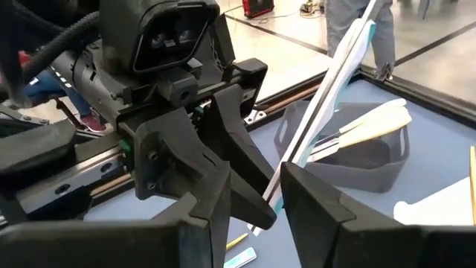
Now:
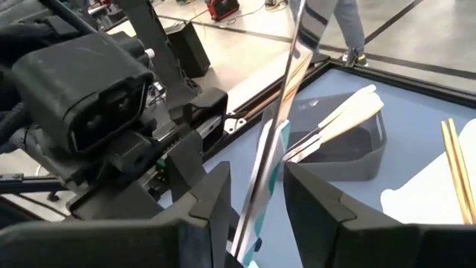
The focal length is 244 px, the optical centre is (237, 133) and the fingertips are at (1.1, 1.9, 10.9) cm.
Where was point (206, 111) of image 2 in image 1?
[243, 81]
